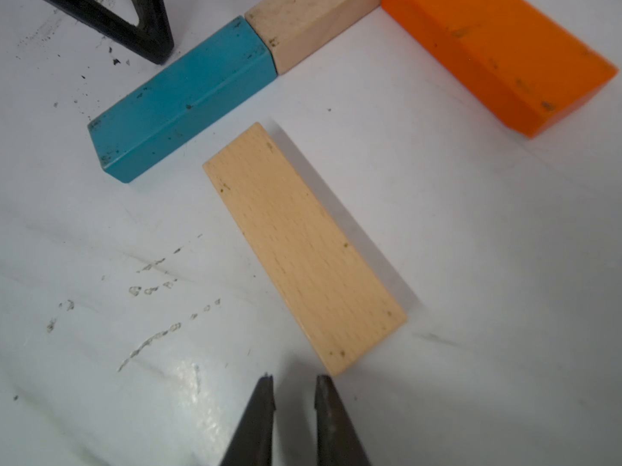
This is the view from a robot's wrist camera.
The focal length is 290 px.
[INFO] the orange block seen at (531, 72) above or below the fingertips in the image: above
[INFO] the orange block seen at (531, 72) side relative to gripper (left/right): right
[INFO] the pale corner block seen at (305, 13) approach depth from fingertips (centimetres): 9.2
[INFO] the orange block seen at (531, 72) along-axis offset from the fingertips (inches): 2.0
